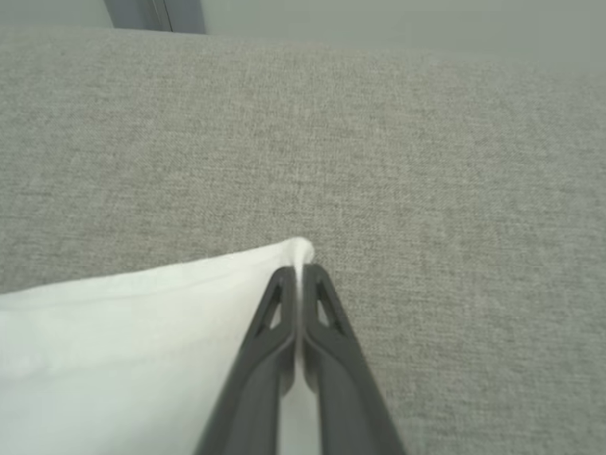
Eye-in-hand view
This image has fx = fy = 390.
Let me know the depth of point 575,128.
about 0.167 m
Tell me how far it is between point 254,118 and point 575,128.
about 0.132 m
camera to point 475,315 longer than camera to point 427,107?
nope
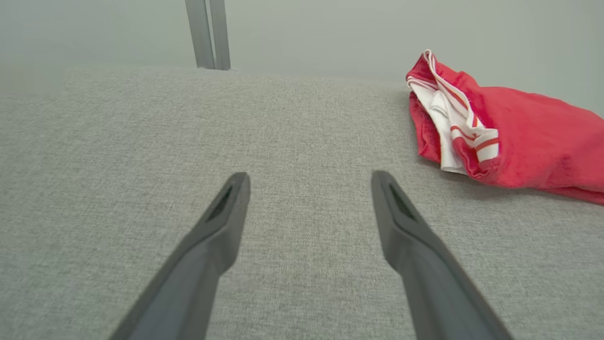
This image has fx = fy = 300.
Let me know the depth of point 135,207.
about 0.189 m
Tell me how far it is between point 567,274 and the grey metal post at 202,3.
about 0.676 m
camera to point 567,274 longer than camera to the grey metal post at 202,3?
nope
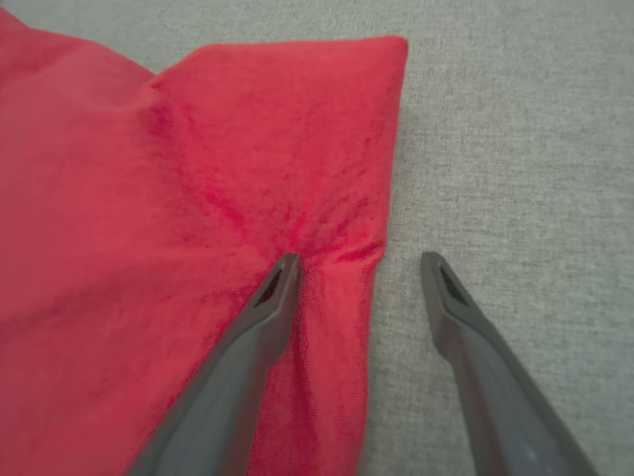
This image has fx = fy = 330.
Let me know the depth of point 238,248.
about 0.108 m
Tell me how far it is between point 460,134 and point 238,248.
about 0.088 m
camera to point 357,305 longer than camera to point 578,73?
nope
